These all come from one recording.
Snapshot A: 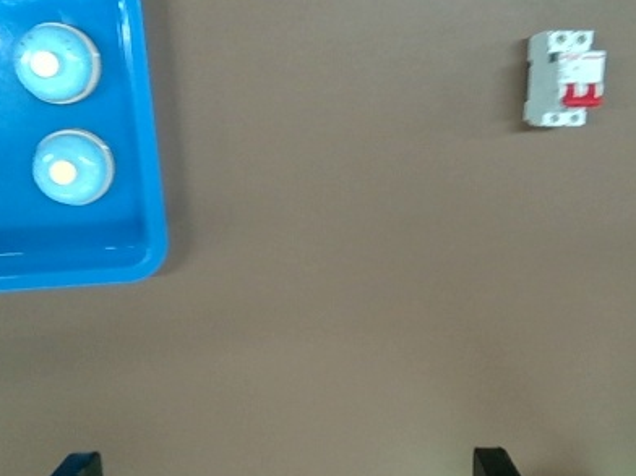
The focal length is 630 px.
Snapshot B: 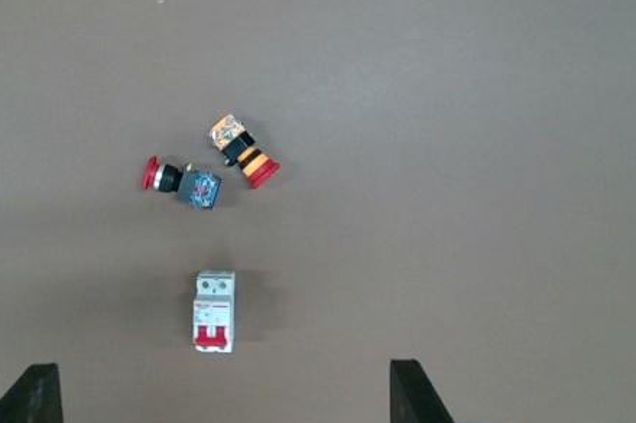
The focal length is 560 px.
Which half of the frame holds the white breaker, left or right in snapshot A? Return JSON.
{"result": "right"}

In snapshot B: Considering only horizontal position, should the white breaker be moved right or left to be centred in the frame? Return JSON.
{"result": "right"}

